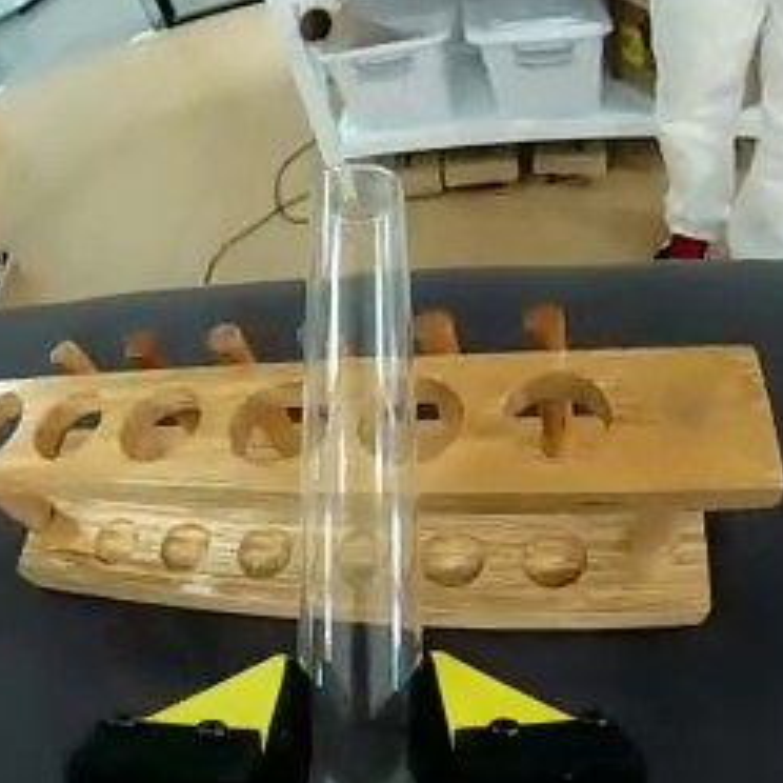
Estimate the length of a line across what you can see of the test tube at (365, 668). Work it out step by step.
Real span ≈ 1.8 cm
Edge pixels: (301, 670), (415, 668)
Span in pixels = √((415 − 301)² + (670 − 668)²) = 114 px
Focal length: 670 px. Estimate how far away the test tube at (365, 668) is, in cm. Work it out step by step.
Distance = focal length × real span ÷ span in pixels = 670 × 1.8 ÷ 114 = 10.6 cm
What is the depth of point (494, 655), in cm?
18.6
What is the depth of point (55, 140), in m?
2.423
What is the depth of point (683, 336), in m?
0.234
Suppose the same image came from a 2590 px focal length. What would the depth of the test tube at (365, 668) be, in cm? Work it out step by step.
Distance = focal length × real span ÷ span in pixels = 2590 × 1.8 ÷ 114 = 40.9 cm
